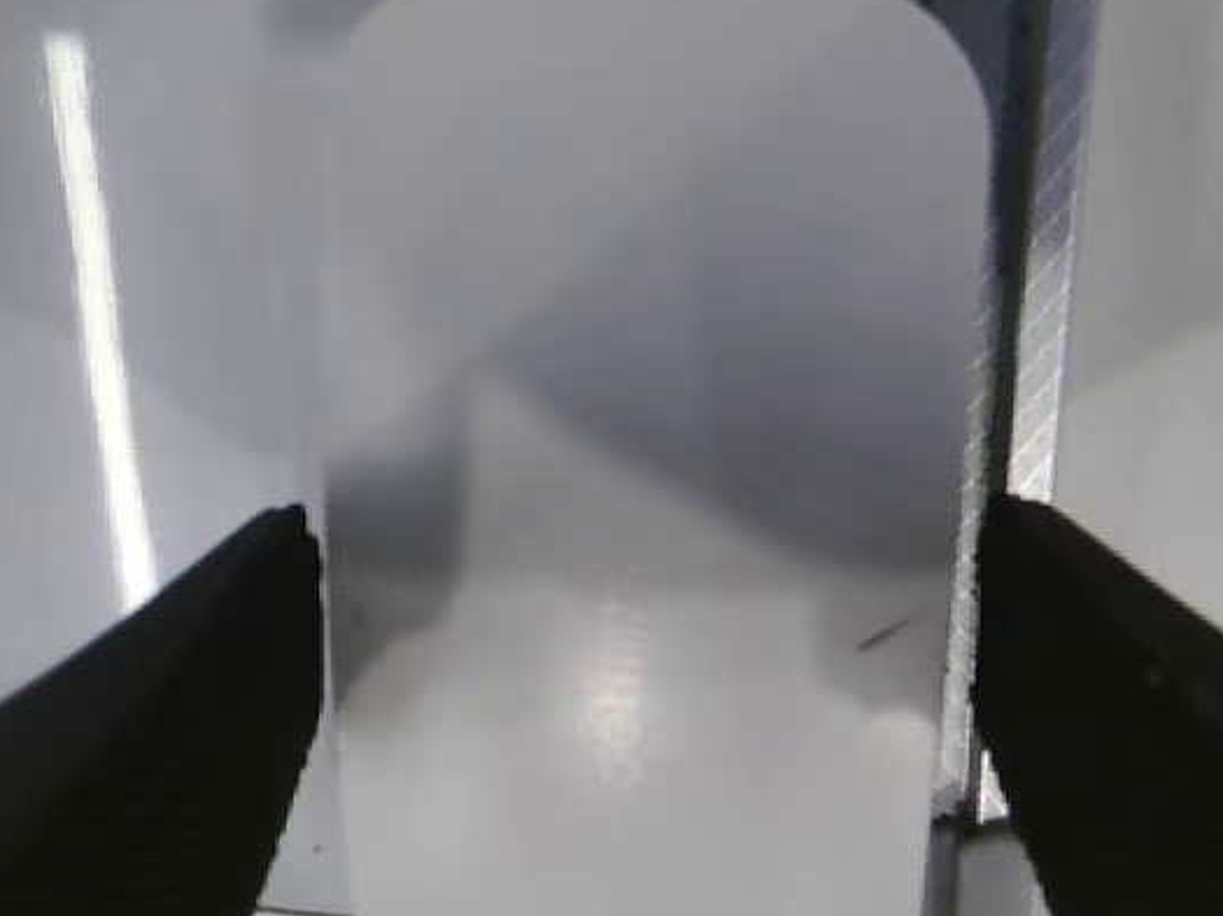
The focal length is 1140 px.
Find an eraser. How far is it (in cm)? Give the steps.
Position in the image: (662, 353)
Opposite edges: (329, 451), (970, 462)
Apparent size = sqrt((970 - 329)**2 + (462 - 451)**2) = 641 px
True size ~ 6.1 cm
Distance from the camera = focal length * true size / apparent size = 1140 * 6.1 / 641 = 10.8 cm
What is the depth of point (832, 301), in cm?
10.3
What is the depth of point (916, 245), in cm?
10.2
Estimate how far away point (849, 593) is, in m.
0.108
